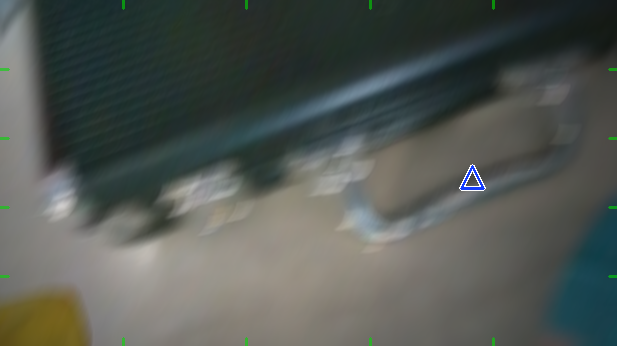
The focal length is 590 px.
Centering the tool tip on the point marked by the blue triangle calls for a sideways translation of 4.1 centimetres right.
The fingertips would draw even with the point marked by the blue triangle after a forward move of 14.0 centimetres.
